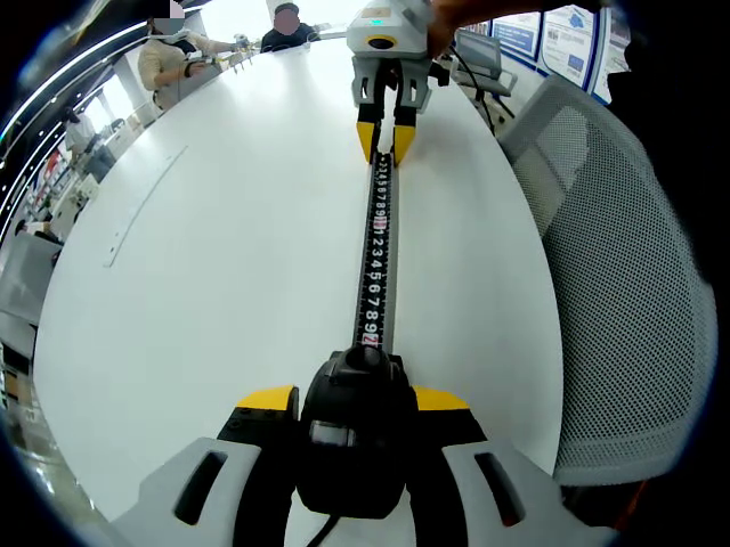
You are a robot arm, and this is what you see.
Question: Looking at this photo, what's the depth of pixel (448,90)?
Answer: Close to 38.5cm.

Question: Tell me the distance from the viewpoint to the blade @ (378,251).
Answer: Approximately 19.7cm.

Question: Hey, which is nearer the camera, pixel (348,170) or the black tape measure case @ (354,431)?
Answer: I'd say the black tape measure case @ (354,431).

